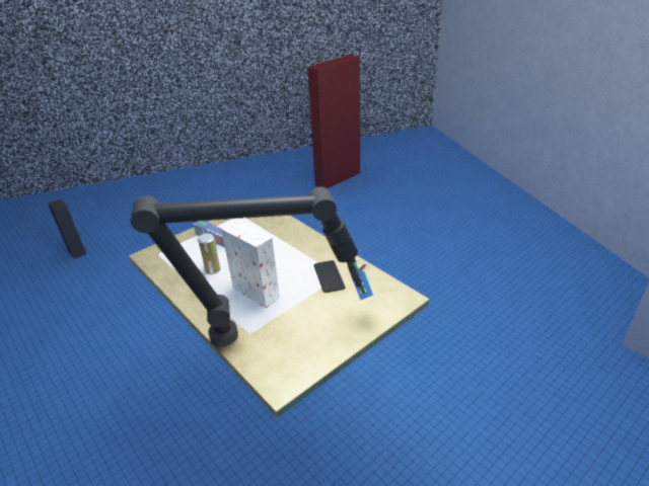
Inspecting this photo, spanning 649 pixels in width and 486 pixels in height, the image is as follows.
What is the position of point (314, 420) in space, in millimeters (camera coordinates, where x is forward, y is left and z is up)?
(2181, 44, -811)

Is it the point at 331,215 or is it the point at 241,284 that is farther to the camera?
the point at 241,284

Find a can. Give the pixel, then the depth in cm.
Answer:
(209, 253), 152.0 cm

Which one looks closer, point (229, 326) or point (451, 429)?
point (229, 326)

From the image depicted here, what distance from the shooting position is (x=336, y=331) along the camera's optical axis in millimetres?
1338

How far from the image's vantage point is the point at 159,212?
1.067 m

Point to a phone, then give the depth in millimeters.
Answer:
[329, 276], 1523 millimeters

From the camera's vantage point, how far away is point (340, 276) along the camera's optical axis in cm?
152.1

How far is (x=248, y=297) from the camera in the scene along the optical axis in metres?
1.468

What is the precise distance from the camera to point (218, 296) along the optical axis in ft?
4.133

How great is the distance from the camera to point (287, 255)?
5.384 ft

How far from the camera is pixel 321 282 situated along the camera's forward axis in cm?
150.0

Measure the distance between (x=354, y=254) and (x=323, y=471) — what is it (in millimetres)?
1178

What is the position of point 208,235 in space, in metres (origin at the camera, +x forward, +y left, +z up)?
(1.523, 0.370, 0.024)

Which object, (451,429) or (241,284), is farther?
(451,429)

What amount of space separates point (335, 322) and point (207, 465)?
1.107 meters

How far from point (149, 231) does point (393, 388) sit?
1608mm

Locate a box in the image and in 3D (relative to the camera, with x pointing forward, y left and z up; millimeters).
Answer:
(251, 262), at (1355, 205, -56)

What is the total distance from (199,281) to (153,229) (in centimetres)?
19.0

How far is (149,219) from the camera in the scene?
3.459 feet
